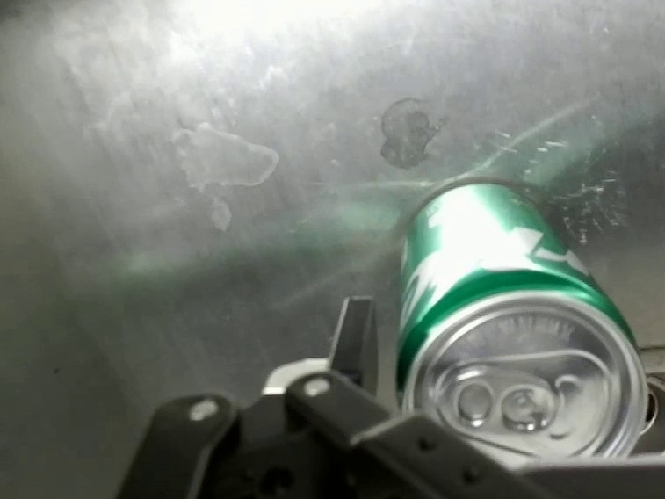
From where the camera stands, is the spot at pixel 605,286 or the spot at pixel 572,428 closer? The spot at pixel 572,428.
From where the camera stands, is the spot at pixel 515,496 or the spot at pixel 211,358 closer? The spot at pixel 515,496.
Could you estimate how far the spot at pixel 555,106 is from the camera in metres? 0.213 meters.
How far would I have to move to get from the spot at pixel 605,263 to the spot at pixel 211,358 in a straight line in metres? 0.155 meters.
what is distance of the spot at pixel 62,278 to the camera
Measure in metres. 0.225 meters.
